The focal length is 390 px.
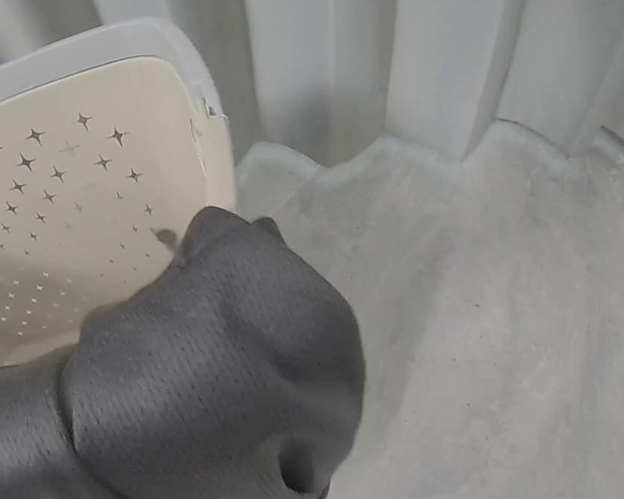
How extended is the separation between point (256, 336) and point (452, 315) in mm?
470

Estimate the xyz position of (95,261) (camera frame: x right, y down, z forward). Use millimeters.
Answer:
(-216, 6, 352)

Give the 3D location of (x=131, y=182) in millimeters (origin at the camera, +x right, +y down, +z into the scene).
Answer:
(-142, -60, 296)

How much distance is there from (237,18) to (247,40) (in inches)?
1.54

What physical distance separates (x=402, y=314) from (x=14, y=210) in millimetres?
447

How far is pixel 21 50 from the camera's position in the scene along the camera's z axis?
362 millimetres

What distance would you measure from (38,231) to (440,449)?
1.537ft

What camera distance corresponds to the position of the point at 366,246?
56.3 centimetres

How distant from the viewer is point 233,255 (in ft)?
0.262

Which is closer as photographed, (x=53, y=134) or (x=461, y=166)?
(x=53, y=134)

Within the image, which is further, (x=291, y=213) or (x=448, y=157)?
(x=448, y=157)

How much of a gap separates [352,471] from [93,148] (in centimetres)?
39.0

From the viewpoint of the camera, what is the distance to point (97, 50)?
216 mm

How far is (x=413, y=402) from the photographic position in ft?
1.401

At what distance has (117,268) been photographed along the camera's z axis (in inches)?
14.52

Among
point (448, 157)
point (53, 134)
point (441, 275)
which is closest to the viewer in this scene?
point (53, 134)

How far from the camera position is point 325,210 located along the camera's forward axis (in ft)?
1.977

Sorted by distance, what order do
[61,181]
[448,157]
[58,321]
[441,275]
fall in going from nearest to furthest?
1. [61,181]
2. [58,321]
3. [441,275]
4. [448,157]

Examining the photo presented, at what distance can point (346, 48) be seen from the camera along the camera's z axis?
1.632 feet

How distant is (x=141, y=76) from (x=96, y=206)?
5.19 inches

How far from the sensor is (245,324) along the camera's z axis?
0.074 m

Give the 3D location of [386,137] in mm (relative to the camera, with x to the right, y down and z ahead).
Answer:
(132, -190, 692)

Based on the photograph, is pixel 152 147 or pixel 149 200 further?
pixel 149 200
